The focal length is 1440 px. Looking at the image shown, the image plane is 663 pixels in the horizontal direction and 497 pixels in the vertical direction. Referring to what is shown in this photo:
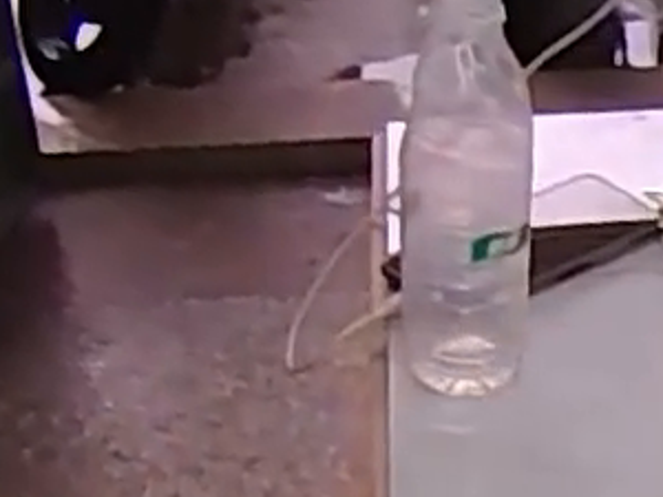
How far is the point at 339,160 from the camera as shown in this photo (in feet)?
7.805

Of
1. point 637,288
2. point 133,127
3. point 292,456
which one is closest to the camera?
point 637,288

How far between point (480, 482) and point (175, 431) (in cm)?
123.7

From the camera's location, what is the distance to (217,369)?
2036 mm

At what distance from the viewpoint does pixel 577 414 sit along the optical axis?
2.443 feet

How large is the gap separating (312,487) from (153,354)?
16.03 inches

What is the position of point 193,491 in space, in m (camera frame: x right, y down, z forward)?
(-0.170, 0.302, 1.832)

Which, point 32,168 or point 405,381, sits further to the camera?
point 32,168

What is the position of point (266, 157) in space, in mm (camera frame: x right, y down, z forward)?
(-106, -149, 2389)

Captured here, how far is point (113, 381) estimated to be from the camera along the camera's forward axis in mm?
2056

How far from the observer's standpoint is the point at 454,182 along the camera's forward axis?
0.712 meters

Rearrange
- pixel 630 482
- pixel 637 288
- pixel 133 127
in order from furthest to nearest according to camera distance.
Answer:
pixel 133 127 → pixel 637 288 → pixel 630 482

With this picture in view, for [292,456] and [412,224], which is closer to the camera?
[412,224]

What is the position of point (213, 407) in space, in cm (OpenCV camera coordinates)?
(-15.7, 21.2, 196.2)

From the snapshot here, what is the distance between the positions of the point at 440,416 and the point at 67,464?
1.222 metres

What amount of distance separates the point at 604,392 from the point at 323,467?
3.548ft

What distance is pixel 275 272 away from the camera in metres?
2.186

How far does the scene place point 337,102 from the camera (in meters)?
2.714

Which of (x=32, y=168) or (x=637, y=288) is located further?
(x=32, y=168)

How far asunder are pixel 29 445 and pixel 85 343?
0.712 feet

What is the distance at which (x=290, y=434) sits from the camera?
188.7cm

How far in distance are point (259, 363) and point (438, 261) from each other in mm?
1295

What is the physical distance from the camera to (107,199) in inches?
93.43
